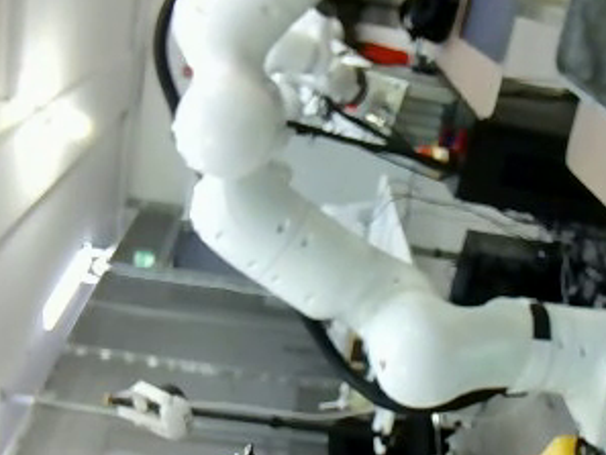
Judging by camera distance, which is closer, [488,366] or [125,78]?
[488,366]

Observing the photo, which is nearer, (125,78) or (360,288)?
(360,288)

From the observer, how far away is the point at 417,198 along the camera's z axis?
116.98 inches

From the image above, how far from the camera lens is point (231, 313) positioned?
17.342 feet

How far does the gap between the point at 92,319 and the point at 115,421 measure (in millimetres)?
977

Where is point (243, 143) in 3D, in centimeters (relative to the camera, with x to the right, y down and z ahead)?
(-5.6, -7.8, 69.9)

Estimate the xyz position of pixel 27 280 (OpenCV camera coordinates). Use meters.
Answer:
(-1.569, 0.282, 4.055)

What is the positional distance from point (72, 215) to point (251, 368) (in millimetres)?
1552

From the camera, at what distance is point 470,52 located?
213.6cm

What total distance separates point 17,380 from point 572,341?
148.63 inches

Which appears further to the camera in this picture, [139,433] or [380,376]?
[139,433]

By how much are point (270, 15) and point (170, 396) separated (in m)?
1.647

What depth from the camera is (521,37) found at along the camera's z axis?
1.824 m

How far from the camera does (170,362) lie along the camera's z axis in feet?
15.388

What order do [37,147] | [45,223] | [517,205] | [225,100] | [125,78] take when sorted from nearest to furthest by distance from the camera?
[225,100] < [517,205] < [37,147] < [45,223] < [125,78]

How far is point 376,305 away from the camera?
820mm

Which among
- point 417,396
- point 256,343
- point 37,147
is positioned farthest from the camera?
point 256,343

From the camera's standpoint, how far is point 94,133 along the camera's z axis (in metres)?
4.904

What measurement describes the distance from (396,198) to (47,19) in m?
2.127

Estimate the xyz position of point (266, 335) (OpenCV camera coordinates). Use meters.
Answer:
(-0.260, 0.738, 5.115)

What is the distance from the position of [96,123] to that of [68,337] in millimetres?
1430

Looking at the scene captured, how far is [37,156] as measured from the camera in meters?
3.834

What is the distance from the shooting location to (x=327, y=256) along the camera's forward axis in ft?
2.622
